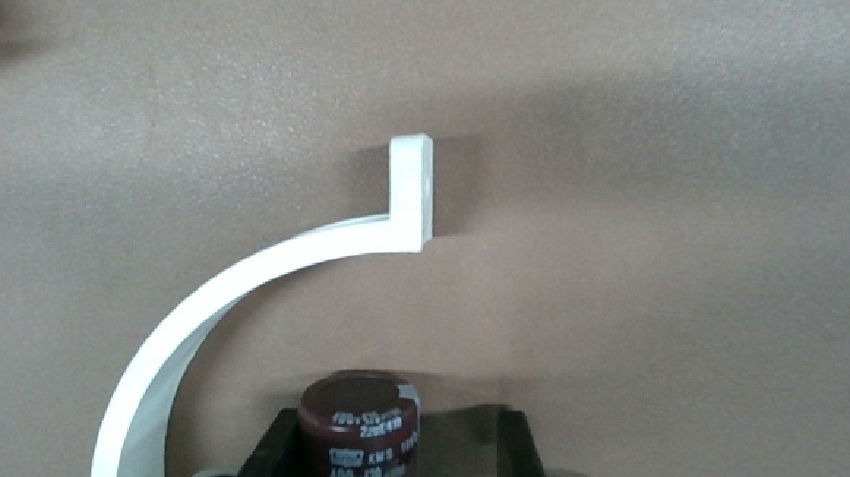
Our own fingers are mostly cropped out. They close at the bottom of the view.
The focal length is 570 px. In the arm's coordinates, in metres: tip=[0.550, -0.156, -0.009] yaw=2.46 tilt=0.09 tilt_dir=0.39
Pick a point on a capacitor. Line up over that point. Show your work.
Capacitor: at (359, 414)
Going straight down, the gripper lands at: (400, 459)
Gap right in the picture ≈ -0.006 m
Gap up in the picture ≈ 0.028 m
Picture right, in the arm's axes = (cos(yaw), sin(yaw)) = (cos(2.46), sin(2.46)) = (-0.777, 0.630)
Picture up, in the arm's axes = (-sin(yaw), cos(yaw)) = (-0.630, -0.777)
Move = gap right × picture right + gap up × picture up = -0.006 × (-0.777, 0.630) + 0.028 × (-0.630, -0.777) = (-0.013, -0.026) m
Goal = tip + move = (0.550, -0.156) + (-0.013, -0.026) = (0.537, -0.182) m
Distance to move = √((-0.013)² + (-0.026)²) = 0.029 m
Already lined up (within 0.02 m)? 0.029 ≥ 0.02, so no
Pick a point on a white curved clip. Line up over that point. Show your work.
White curved clip: at (128, 464)
Going straight down, the gripper lands at: (400, 459)
Gap right in the picture ≈ -0.068 m
Gap up in the picture ≈ 0.011 m
Picture right, in the arm's axes = (cos(yaw), sin(yaw)) = (cos(2.46), sin(2.46)) = (-0.777, 0.630)
Picture up, in the arm's axes = (-sin(yaw), cos(yaw)) = (-0.630, -0.777)
Move = gap right × picture right + gap up × picture up = -0.068 × (-0.777, 0.630) + 0.011 × (-0.630, -0.777) = (0.046, -0.051) m
Goal = tip + move = (0.550, -0.156) + (0.046, -0.051) = (0.596, -0.207) m
Distance to move = √(0.046² + (-0.051)²) = 0.069 m
Already lined up (within 0.02 m)? 0.069 ≥ 0.02, so no
